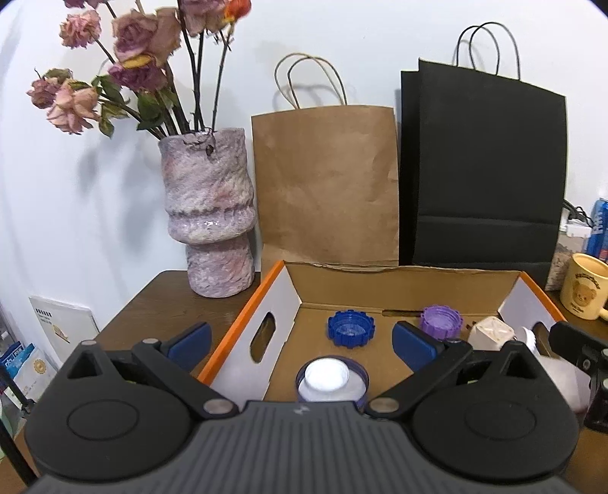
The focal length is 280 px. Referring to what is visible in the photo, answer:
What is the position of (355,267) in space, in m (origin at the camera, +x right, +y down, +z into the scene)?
(0.066, 0.017, 0.350)

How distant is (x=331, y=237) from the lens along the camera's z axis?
15.67 inches

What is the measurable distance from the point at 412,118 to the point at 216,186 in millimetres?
268

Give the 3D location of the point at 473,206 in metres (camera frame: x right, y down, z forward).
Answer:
(0.223, -0.062, 0.319)

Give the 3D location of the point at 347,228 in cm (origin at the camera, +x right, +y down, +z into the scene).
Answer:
(6.2, -3.5, 38.8)

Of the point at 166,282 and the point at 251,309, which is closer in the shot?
the point at 251,309

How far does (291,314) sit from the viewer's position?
1.131 feet

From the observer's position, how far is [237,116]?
41.4 centimetres

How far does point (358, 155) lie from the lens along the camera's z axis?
1.183 feet

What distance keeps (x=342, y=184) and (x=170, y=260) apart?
379 millimetres

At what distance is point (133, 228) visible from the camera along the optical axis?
1.707ft

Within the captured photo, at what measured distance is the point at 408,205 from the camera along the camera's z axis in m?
0.37

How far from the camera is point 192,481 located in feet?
0.11

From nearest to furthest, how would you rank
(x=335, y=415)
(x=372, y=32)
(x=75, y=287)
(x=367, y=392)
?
(x=335, y=415), (x=367, y=392), (x=372, y=32), (x=75, y=287)

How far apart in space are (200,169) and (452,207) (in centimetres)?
32.2

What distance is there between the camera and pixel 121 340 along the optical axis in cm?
31.7

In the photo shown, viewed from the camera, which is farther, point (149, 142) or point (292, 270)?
point (149, 142)

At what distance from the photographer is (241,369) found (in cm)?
22.4

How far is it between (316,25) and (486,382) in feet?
1.59

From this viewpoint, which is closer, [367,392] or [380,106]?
[367,392]

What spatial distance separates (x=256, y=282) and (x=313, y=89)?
32.2cm

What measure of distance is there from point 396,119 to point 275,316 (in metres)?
0.33

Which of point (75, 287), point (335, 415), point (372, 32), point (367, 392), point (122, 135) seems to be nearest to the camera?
point (335, 415)
